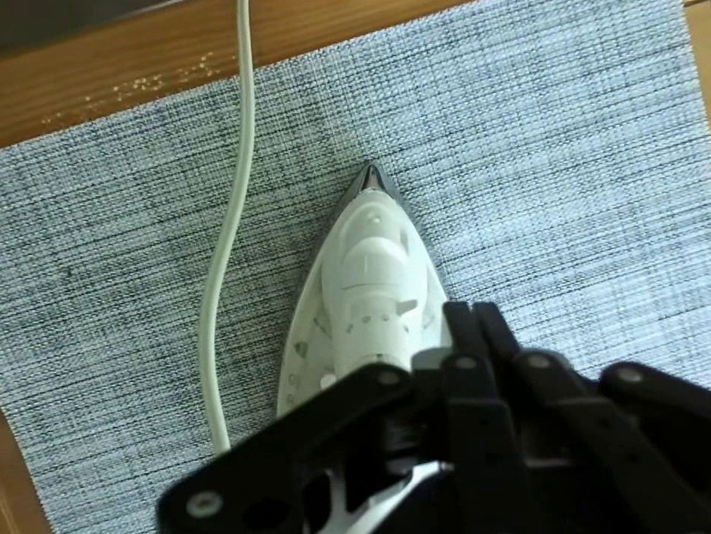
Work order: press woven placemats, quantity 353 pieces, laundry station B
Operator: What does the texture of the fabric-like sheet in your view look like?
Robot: It has a coarse woven crosshatch of light and dark threads.
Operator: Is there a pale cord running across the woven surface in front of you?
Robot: Yes, a pale cord runs across it.
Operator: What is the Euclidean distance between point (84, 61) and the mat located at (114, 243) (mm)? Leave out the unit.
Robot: 102
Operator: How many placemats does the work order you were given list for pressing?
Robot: 353 pieces
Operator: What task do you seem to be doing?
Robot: Ironing a woven placemat
